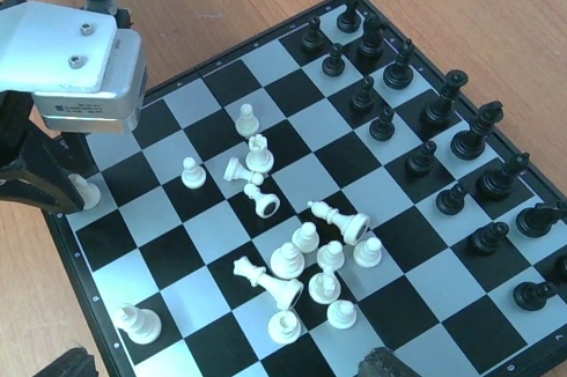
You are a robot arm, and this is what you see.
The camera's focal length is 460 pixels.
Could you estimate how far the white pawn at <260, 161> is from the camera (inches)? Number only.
11.2
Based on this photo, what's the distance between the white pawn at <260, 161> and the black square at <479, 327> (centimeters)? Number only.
15.5
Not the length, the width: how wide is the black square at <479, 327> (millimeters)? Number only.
30
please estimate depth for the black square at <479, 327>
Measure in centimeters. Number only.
24.3
